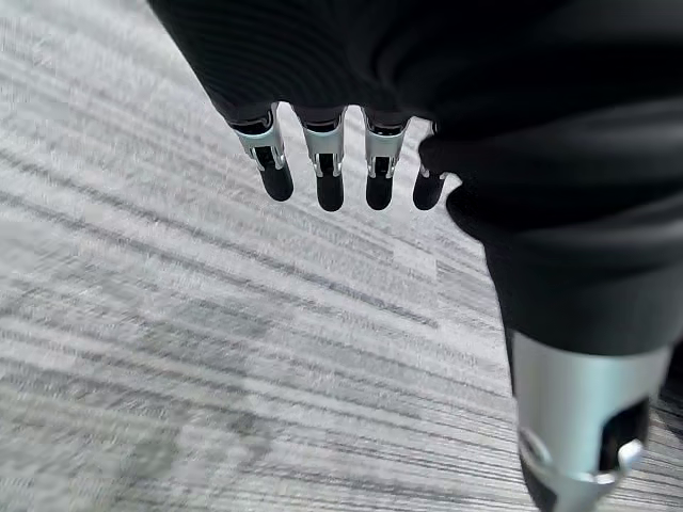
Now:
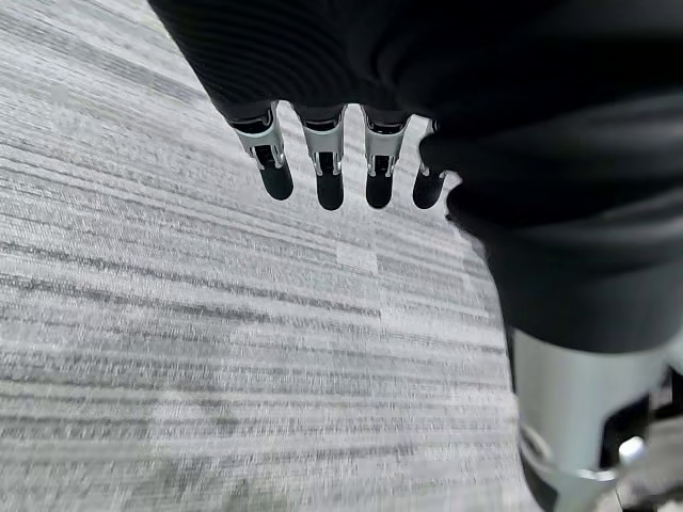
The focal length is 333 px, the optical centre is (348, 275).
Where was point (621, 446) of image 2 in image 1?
on the gripper
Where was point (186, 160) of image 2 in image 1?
hidden
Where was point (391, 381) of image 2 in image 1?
[446, 406]
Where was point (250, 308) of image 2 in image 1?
[296, 292]
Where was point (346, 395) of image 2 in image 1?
[393, 413]
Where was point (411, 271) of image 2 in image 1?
[474, 286]
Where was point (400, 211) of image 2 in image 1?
hidden
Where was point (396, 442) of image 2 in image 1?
[449, 485]
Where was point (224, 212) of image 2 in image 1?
hidden
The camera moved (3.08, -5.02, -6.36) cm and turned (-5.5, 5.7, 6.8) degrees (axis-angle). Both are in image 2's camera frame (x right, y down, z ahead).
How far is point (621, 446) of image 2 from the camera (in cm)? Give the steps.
Match in image 1: it moves with the camera, so can't triangulate
Depth: about 7.2 cm
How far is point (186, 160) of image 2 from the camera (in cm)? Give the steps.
Match in image 1: hidden, so can't triangulate
Depth: about 47.1 cm
